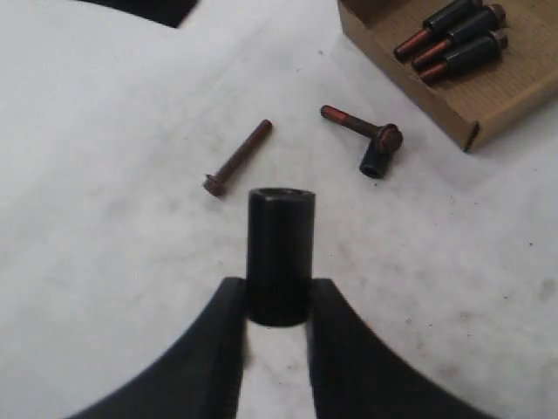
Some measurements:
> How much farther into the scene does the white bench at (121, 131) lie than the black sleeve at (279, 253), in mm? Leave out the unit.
298
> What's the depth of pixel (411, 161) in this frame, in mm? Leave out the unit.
325
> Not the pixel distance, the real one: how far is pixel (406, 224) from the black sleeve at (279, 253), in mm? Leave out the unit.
222
